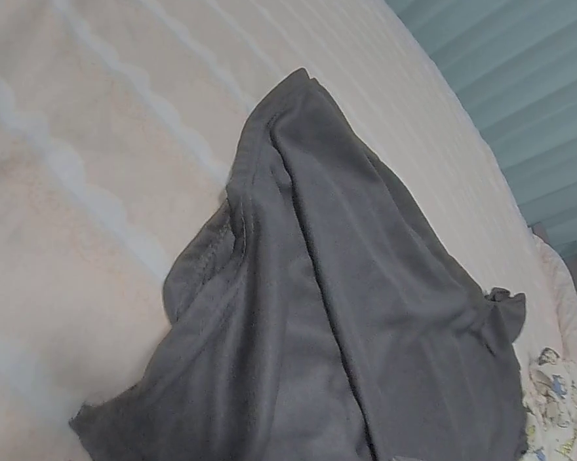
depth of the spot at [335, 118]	326mm.
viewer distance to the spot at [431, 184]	488mm.
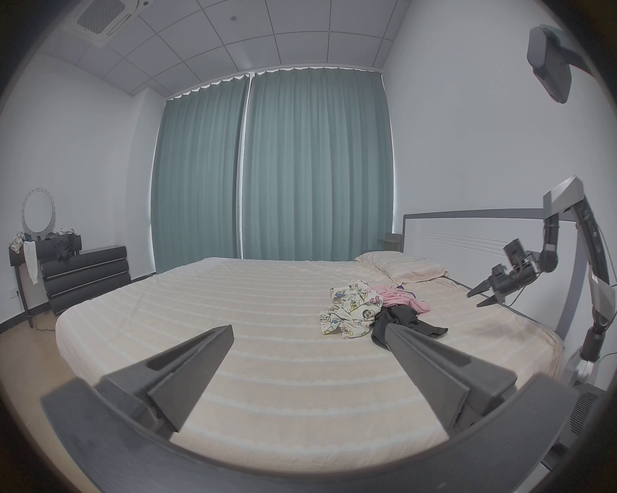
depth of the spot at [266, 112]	1683mm.
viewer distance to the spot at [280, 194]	1819mm.
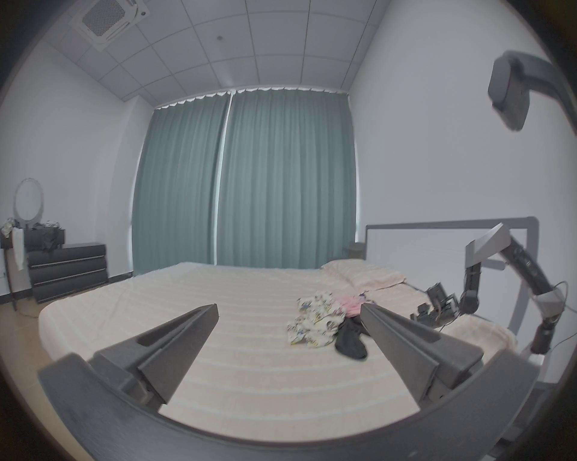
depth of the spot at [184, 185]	1842mm.
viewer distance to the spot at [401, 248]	1008mm.
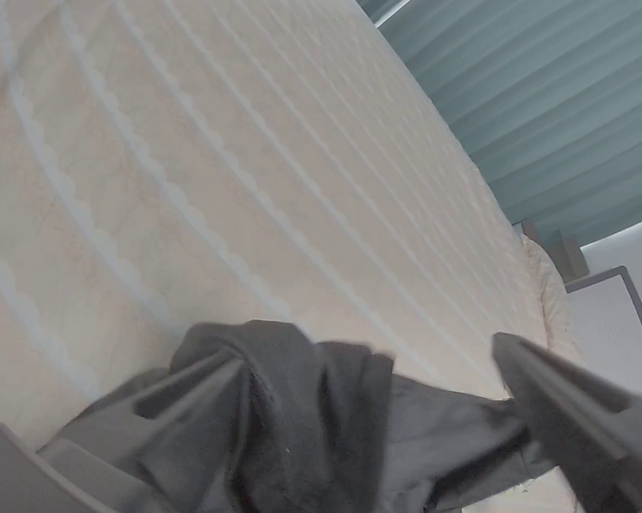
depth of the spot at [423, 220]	539mm.
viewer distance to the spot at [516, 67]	889mm.
